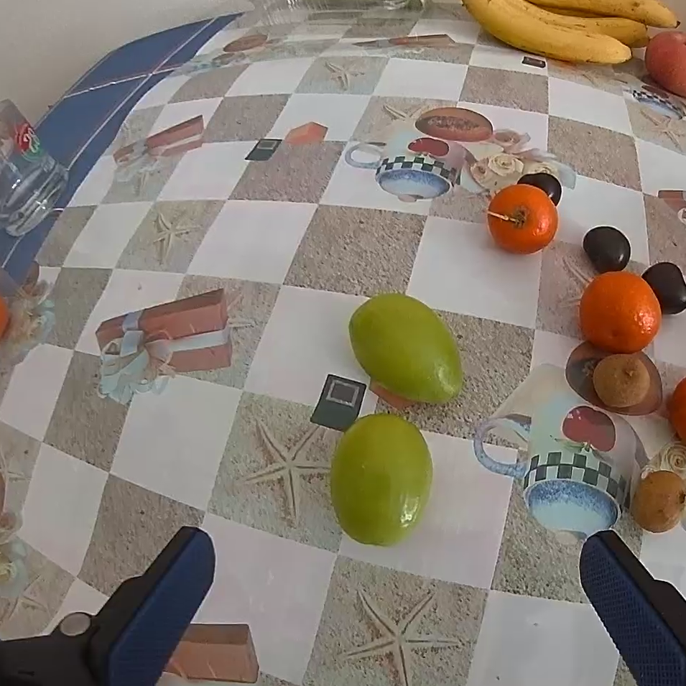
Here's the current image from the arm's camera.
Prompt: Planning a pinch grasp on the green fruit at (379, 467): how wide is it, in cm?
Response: About 3.8 centimetres, judging by the image.

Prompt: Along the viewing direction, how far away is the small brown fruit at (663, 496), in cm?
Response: 15.6 centimetres from the camera.

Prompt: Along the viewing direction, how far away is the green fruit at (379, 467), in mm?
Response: Roughly 159 millimetres.

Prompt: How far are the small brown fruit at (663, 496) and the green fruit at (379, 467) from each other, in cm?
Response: About 11.8 centimetres.

